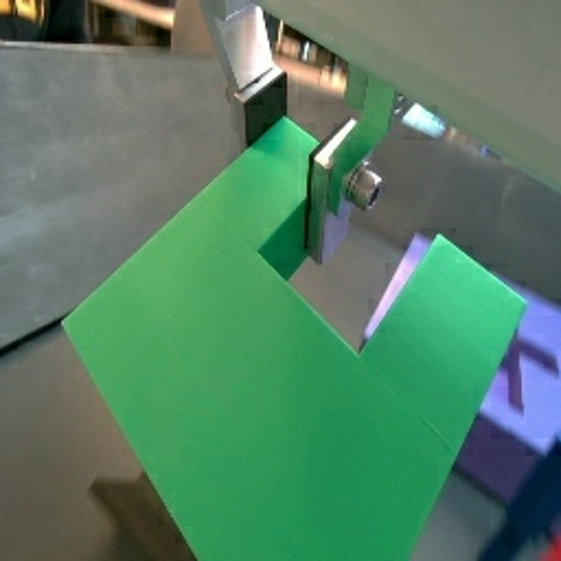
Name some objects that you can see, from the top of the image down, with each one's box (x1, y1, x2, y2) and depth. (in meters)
1. purple box: [364, 234, 561, 502], 0.266 m
2. dark blue object: [480, 434, 561, 561], 0.203 m

